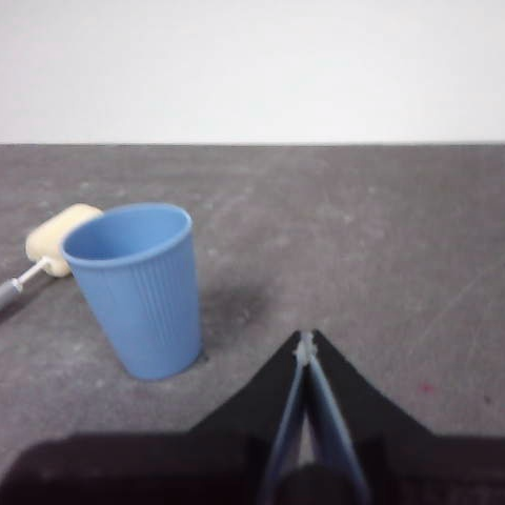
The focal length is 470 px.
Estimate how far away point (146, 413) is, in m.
0.31
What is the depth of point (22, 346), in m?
0.38
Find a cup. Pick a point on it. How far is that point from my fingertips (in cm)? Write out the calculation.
Where the fingertips would meet: at (306, 342), depth ≈ 13.4 cm
Cup: at (139, 287), depth ≈ 26.3 cm
Ahead = object depth − fingertip depth = 26.3 − 13.4 = 12.9 cm
Right of the fingertips ≈ -9.3 cm
Down from the fingertips ≈ -0.6 cm
Straight-line distance = √(ahead² + right² + down²) = √(12.9² + (-9.3)² + (-0.6)²) = 15.9 cm
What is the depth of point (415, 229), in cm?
49.9
